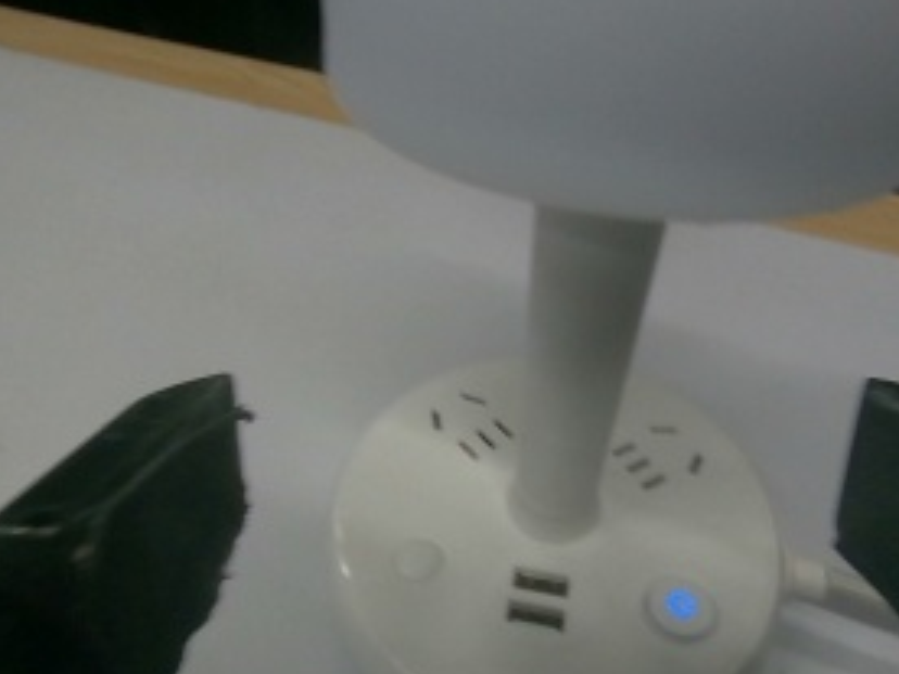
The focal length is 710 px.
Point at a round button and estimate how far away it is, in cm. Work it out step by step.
Pixel: (682, 610)
Edges: (646, 607), (714, 607)
Size in pixels = 714 − 646 = 68 px
Actual size ≈ 1.6 cm
Distance = focal length × actual size / size in pixels = 710 × 1.6 / 68 = 16.7 cm
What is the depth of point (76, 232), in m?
0.321
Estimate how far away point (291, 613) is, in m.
0.194
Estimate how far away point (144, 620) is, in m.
0.068
